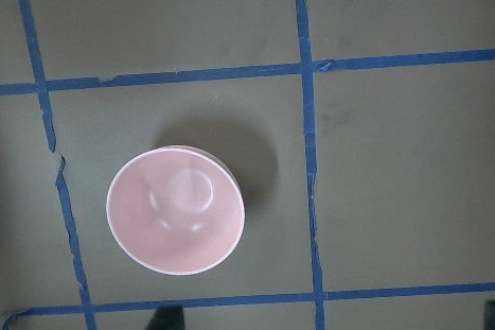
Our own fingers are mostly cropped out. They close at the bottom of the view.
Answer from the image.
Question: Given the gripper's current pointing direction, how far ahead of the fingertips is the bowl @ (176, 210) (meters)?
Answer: 0.316m.

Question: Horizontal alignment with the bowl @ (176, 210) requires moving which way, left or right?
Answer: Left.

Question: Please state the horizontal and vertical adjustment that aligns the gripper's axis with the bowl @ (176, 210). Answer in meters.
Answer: 0.130m to the left and 0.047m down.

